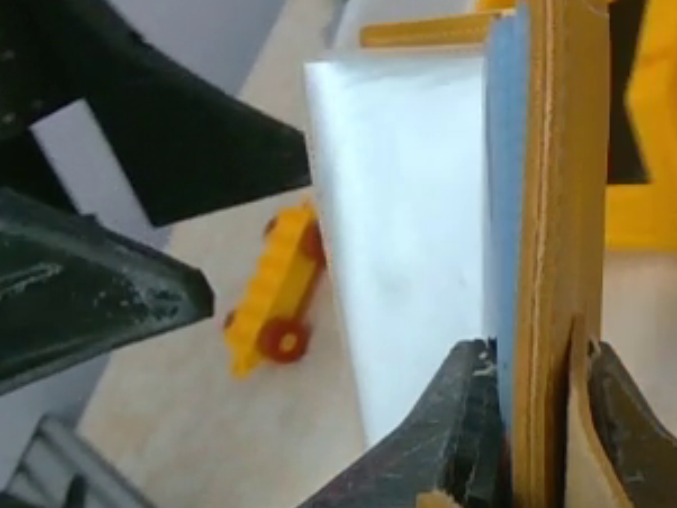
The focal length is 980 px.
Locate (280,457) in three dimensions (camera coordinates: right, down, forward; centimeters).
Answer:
(-3.1, 11.8, 58.9)

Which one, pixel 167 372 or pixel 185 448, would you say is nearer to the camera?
pixel 185 448

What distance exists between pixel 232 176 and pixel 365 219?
13.7 centimetres

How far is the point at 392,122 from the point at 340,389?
1.273 feet

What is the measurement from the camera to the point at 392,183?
19.5 centimetres

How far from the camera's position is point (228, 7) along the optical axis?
88.6 centimetres

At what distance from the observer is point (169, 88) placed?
32.9 centimetres

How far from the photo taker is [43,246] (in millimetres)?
271

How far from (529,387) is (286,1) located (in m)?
0.772

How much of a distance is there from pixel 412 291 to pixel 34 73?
0.591ft

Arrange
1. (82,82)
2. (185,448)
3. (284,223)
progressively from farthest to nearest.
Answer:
(185,448), (284,223), (82,82)

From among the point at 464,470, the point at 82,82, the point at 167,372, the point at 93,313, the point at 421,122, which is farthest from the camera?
the point at 167,372

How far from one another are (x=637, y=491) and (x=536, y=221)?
31mm

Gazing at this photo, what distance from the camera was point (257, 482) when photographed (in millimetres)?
597

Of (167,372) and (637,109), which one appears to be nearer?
(637,109)

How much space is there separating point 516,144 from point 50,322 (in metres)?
0.197

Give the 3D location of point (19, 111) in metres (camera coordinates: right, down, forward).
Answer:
(-0.093, -0.043, 0.321)

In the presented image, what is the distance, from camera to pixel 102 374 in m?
0.843

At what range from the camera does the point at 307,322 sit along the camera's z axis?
619 millimetres

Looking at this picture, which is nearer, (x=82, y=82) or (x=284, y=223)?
(x=82, y=82)

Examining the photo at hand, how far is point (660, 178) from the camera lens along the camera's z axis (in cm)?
36.0

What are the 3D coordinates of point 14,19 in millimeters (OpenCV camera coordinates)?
(-97, -73, 328)

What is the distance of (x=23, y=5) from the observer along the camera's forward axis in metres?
0.330
